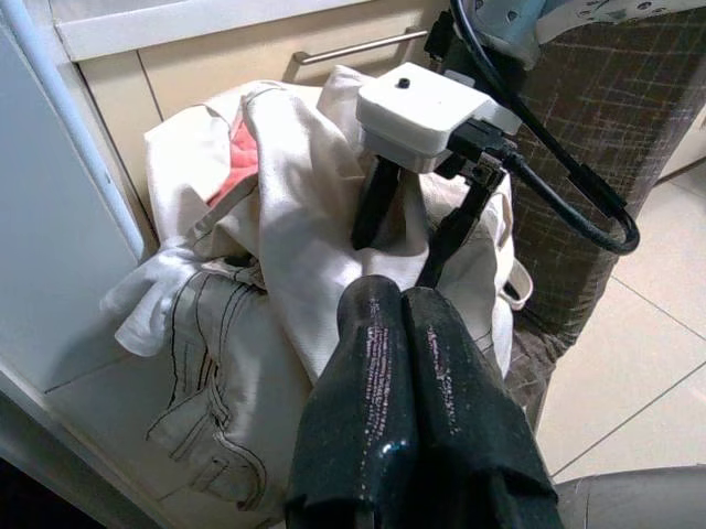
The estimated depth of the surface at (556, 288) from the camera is 22 in.
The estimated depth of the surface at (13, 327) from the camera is 13 in.
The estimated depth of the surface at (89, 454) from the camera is 17 in.
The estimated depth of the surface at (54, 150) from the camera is 11 in.
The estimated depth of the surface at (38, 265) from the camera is 12 in.
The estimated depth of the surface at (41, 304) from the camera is 13 in.
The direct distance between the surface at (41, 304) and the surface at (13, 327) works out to 1 in.
